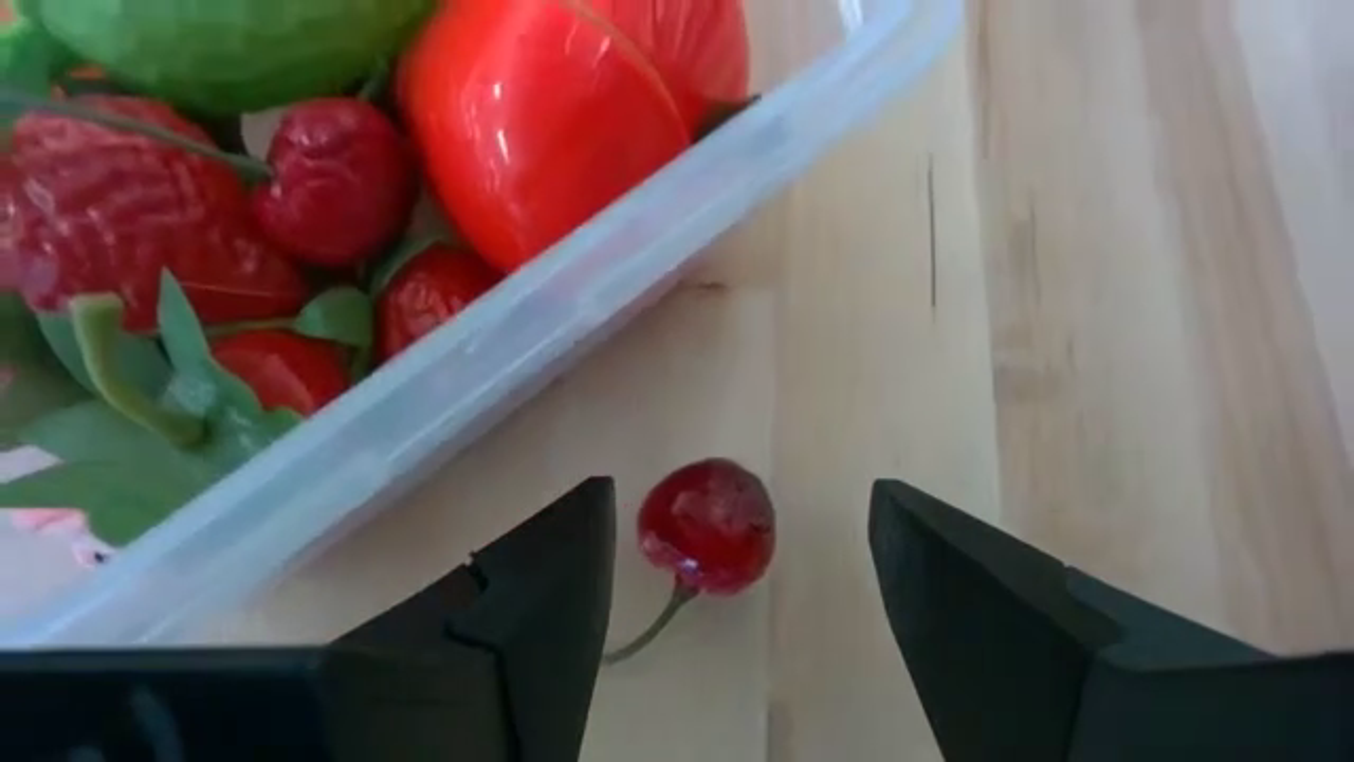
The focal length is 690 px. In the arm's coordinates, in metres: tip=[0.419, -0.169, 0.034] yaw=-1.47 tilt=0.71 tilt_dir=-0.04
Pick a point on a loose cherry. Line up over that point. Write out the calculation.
Loose cherry: pixel (709, 525)
Where the gripper would land: (739, 513)
Error right in the image ≈ -0.005 m
Error up in the image ≈ -0.002 m
Image right, in the arm's axes = (cos(yaw), sin(yaw)) = (cos(-1.47), sin(-1.47)) = (0.101, -0.995)
Image up, in the arm's axes = (-sin(yaw), cos(yaw)) = (0.995, 0.101)
Move = error right * image right + error up * image up = -0.005 * (0.101, -0.995) + (-0.002) * (0.995, 0.101) = (-0.002, 0.005) m
New position = tip + move = (0.419, -0.169) + (-0.002, 0.005) = (0.417, -0.164) m
Distance to move = sqrt((-0.002)^2 + 0.005^2) = 0.005 m
Already lined up (within 0.02 m)? 0.005 < 0.02, so yes
